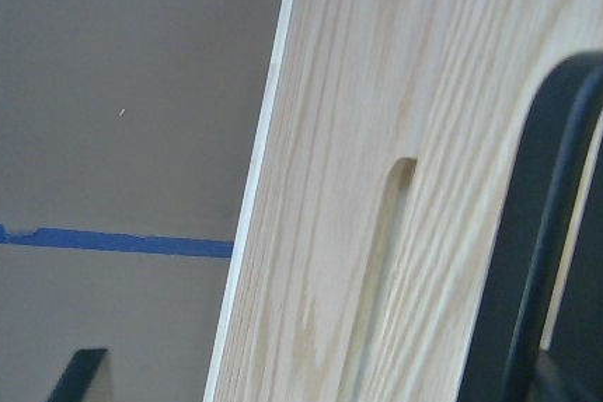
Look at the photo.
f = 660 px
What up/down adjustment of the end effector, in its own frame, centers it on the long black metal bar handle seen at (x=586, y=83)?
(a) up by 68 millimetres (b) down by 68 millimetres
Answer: (a) up by 68 millimetres
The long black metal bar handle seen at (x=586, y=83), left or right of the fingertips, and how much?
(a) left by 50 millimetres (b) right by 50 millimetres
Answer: (b) right by 50 millimetres
